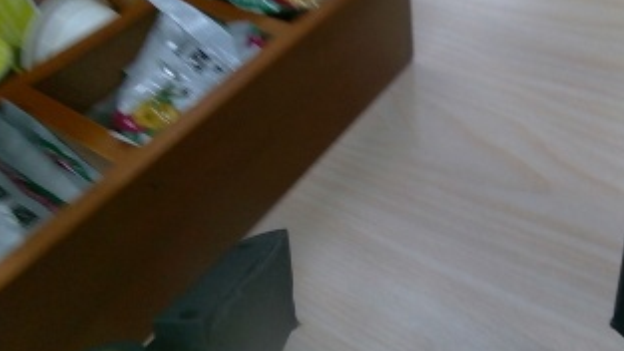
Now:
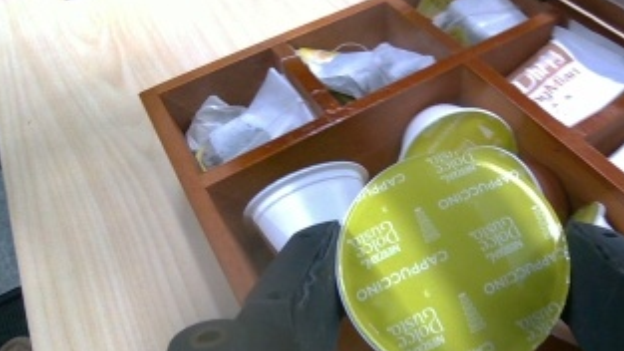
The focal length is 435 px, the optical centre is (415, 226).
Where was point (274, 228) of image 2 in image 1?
out of view
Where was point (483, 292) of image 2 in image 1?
out of view
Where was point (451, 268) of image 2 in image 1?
out of view
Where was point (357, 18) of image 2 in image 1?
out of view
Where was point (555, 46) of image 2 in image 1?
out of view
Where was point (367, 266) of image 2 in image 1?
out of view
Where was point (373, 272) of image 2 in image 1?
out of view
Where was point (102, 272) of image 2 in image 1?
out of view
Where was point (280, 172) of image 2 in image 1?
out of view
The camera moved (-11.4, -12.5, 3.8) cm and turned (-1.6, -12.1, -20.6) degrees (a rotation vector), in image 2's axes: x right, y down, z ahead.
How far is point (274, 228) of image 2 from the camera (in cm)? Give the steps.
Match in image 1: out of view, so can't triangulate
Depth by eye ≈ 15.6 cm
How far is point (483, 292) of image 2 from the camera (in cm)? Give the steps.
Match in image 1: out of view, so can't triangulate
Depth by eye ≈ 8.9 cm
